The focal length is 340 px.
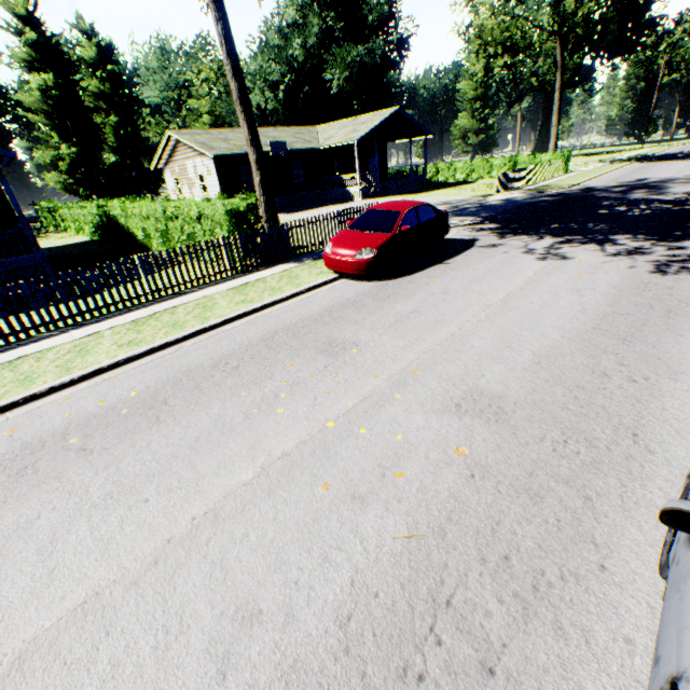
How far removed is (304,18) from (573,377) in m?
55.3

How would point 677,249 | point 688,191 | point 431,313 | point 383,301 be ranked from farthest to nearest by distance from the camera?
point 688,191, point 677,249, point 383,301, point 431,313

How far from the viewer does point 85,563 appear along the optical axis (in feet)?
10.0

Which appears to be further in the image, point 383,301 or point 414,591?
point 383,301

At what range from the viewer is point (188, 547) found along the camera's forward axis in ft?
10.1

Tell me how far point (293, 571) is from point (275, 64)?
55.3 m

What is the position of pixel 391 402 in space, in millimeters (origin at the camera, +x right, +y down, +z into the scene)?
(626, 770, 4605)

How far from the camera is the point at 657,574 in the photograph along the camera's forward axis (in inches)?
99.1

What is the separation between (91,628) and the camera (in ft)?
8.50

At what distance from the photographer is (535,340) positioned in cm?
566

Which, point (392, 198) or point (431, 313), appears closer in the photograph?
point (431, 313)

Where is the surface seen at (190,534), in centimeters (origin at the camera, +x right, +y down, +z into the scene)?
(-143, 175, 320)

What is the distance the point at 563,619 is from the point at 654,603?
0.65 meters

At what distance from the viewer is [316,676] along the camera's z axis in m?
2.21

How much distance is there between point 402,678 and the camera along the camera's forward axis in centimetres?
215

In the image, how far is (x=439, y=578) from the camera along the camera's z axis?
264 cm

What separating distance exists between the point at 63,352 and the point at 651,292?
1191 centimetres

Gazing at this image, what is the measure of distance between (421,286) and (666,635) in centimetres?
758

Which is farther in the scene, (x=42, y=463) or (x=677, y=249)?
(x=677, y=249)

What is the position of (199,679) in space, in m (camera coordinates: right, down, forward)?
(-0.95, 2.19, 2.25)

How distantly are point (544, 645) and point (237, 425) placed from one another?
3.66m

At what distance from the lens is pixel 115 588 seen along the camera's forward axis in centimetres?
283

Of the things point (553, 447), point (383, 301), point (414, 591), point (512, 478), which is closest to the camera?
point (414, 591)
